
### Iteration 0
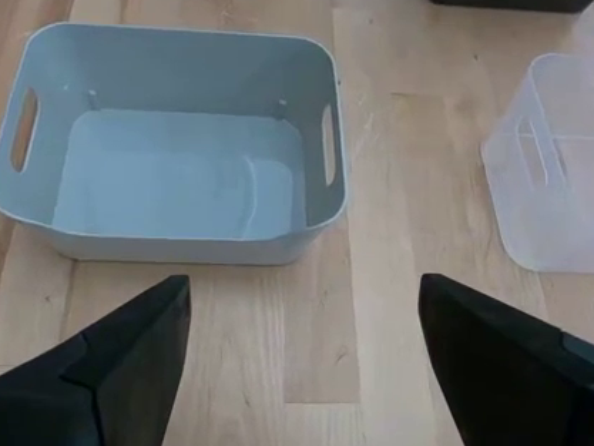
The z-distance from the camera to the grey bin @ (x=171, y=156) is 34.0cm.
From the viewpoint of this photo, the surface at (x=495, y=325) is 8.0cm away.

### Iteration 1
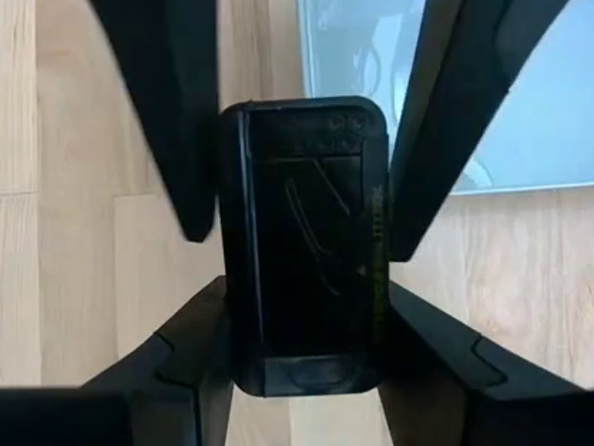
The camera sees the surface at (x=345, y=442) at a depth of 24.1cm.
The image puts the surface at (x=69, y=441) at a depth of 3.5cm.
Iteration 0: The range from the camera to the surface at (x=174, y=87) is 33.2cm.
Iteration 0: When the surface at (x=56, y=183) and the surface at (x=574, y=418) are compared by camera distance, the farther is the surface at (x=56, y=183).
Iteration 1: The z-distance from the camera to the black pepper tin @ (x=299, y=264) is 8.5cm.
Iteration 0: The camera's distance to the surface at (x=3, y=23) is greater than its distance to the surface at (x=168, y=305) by 28.1cm.
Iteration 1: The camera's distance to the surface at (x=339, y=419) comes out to 24.1cm.
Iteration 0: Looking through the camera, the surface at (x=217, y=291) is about 30.5cm away.
